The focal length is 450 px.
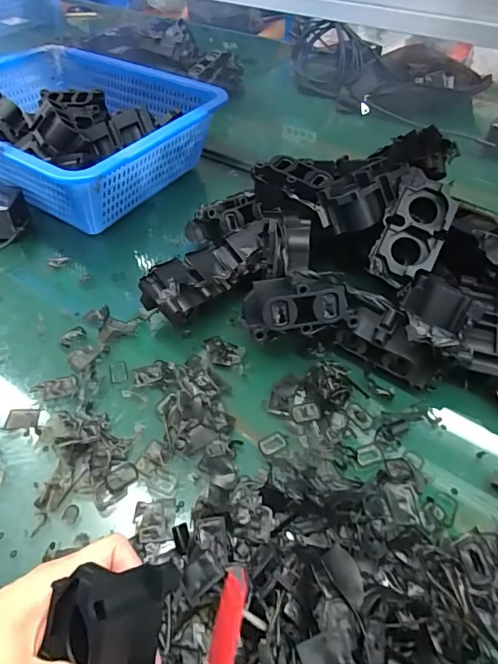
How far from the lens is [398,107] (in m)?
0.83

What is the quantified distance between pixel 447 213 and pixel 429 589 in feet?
0.99

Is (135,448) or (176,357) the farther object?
(176,357)

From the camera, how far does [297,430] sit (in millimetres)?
409

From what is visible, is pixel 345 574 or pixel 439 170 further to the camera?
pixel 439 170

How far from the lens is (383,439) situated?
409 mm

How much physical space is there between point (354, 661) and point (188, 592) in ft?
0.34

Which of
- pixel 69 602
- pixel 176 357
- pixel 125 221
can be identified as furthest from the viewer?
pixel 125 221

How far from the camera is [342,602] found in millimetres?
313

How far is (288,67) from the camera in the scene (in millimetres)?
1074

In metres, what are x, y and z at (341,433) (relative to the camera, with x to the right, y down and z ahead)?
(0.076, 0.080, 0.410)

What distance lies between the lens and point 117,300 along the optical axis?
489 mm

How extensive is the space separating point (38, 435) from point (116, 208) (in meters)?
0.28

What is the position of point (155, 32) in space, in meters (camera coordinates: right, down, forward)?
(-0.207, -0.668, 0.884)

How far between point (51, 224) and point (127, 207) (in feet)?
0.35

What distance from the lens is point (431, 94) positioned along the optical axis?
80.1 centimetres

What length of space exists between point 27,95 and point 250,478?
73.1cm

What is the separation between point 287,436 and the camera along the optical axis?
405mm

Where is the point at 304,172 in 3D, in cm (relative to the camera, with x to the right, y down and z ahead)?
(6.2, -18.4, 48.8)

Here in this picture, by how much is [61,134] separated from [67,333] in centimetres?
27.5

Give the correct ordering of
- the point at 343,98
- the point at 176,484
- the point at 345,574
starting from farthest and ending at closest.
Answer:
the point at 343,98, the point at 176,484, the point at 345,574

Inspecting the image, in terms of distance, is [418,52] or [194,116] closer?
[194,116]

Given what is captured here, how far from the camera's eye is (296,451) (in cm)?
39.7
